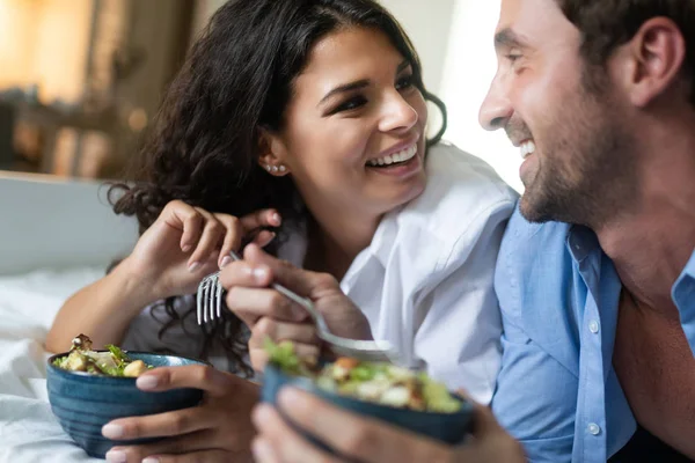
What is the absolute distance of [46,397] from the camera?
3.99 feet

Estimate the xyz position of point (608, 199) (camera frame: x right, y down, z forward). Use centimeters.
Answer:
(34, -4, 107)

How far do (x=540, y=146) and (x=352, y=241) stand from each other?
57 centimetres

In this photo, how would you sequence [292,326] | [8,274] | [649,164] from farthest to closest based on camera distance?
[8,274], [649,164], [292,326]

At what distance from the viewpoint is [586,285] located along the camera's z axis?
118 centimetres

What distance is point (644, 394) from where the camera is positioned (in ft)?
3.94

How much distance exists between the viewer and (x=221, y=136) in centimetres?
159

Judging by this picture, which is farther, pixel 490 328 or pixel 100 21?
pixel 100 21

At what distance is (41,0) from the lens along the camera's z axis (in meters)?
3.77

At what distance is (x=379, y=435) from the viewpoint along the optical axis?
57cm

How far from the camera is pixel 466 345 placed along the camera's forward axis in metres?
1.29

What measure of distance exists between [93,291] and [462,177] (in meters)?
0.73

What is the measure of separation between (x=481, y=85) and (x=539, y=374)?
204 cm

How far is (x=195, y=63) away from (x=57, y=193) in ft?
2.39

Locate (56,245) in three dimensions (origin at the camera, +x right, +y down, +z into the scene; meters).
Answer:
(-0.78, 0.04, 2.19)

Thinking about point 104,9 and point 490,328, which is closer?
point 490,328

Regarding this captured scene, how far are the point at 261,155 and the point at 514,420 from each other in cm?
71

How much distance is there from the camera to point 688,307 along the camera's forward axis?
106cm

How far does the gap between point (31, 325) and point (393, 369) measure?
1137mm

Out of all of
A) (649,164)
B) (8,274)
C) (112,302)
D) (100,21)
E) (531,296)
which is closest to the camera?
(649,164)

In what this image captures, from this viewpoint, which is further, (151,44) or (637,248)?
(151,44)

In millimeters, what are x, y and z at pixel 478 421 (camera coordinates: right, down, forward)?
(107, 155, 661)

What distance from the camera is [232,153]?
62.4 inches
